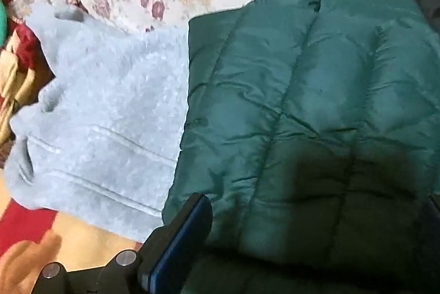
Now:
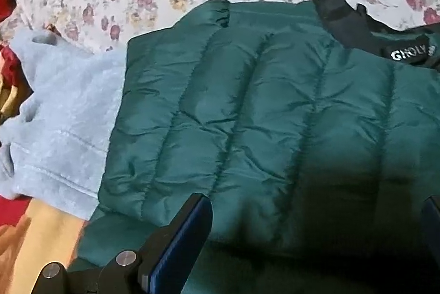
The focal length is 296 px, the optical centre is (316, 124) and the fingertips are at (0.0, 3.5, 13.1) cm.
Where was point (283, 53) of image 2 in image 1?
[403, 52]
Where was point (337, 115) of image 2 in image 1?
out of view
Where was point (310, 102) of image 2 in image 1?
[436, 112]
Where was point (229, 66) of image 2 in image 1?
[343, 63]
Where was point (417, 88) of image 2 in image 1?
out of view
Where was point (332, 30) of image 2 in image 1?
[438, 29]
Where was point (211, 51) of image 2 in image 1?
[314, 41]
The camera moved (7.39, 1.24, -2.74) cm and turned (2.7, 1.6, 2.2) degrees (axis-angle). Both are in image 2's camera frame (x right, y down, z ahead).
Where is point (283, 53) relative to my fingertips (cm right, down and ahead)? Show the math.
In image 1: (403, 52)
Lens distortion: small
Corrected for the turn = (403, 52) rotated by (-2.7, -1.6, -2.2) degrees = (391, 64)
Shift in x = 391 - 283 = 108 px
Pixels from centre = 391 - 316 = 75 px
Depth = (focal length × move right - pixels from centre × move ahead) / shift = (296 × 7.39 - 75 × (-2.74)) / 108 = (2187.44 - (-205.5)) / 108 = 2392.94 / 108 = 22.2 cm
Right of the camera = (x - centre x) × depth / focal length = (283 - 316) × 22.2 / 296 = -2.5 cm
Down from the camera = (y - centre y) × depth / focal length = (53 - 124) × 22.2 / 296 = -5.3 cm
From the fingertips = (right, down, depth) - fingertips = (-2.5, -5.3, 22.2) - (0.0, 3.5, 13.1) = (-2.5, -8.8, 9.1) cm
Between the fingers? no
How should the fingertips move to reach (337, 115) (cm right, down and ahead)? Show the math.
In image 1: out of view, so can't triangulate
Estimated depth ≈ 19.6 cm
Right of the camera = (x - centre x) × depth / focal length = (337 - 316) × 19.6 / 296 = 1.4 cm
Down from the camera = (y - centre y) × depth / focal length = (115 - 124) × 19.6 / 296 = -0.6 cm
From the fingertips = (right, down, depth) - fingertips = (1.4, -0.6, 19.6) - (0.0, 3.5, 13.1) = (1.4, -4.1, 6.5) cm
Between the fingers? no
